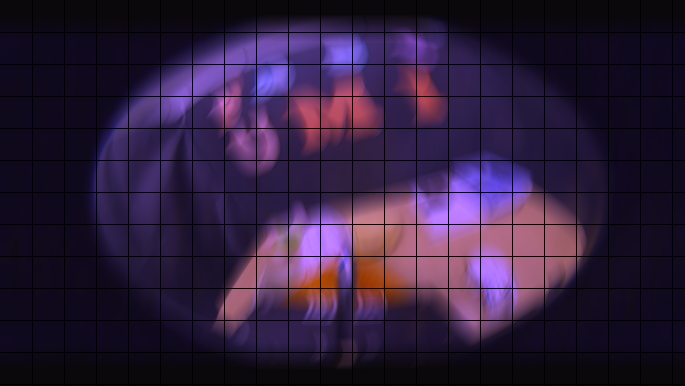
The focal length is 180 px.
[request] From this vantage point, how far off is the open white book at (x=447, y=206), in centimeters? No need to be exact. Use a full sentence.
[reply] In this image, the depth of the open white book at (x=447, y=206) is roughly 51 cm.
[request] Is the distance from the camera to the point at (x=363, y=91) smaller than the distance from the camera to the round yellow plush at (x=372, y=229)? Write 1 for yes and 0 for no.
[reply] 0
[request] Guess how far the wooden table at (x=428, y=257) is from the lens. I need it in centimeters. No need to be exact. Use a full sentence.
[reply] From the viewpoint of this photo, the wooden table at (x=428, y=257) is 38 cm away.
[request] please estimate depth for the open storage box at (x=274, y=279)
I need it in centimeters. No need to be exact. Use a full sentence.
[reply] From the viewpoint of this photo, the open storage box at (x=274, y=279) is 31 cm away.
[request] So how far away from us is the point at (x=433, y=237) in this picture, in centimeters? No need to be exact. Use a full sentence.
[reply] From the lens, the point at (x=433, y=237) is about 44 cm away.
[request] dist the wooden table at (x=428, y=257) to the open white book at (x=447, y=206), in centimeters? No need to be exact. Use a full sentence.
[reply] Between the wooden table at (x=428, y=257) and the open white book at (x=447, y=206), the distance is 22 cm.
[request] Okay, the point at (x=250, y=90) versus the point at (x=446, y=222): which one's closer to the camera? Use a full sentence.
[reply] Of the point at (x=250, y=90) and the point at (x=446, y=222), the lower depth value goes to the point at (x=446, y=222).
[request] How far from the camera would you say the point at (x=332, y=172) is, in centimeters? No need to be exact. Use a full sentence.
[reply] Seen from the camera, the point at (x=332, y=172) lies at a depth of 89 cm.
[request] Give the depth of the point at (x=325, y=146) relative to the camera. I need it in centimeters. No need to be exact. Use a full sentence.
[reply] In camera coordinates, the point at (x=325, y=146) has a depth of 82 cm.
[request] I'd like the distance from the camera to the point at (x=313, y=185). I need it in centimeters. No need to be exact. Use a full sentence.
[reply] From the lens, the point at (x=313, y=185) is about 94 cm away.
